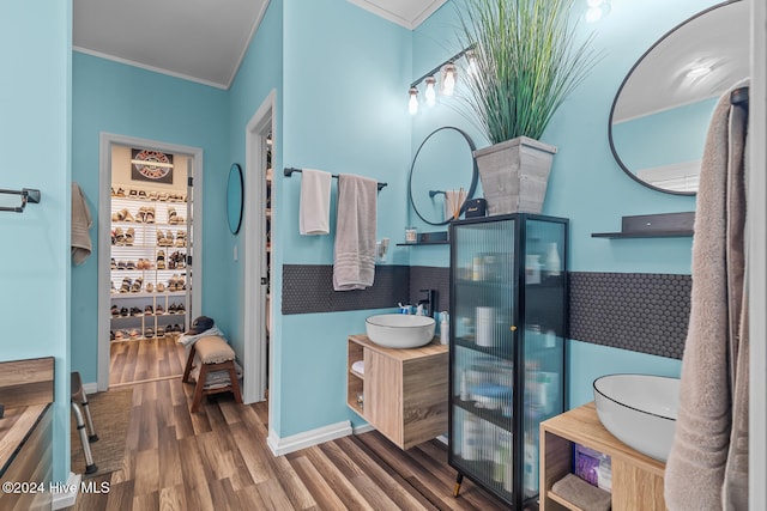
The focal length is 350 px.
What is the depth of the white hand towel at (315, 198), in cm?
206.2
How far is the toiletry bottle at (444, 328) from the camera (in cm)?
206.1
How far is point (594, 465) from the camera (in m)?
1.315
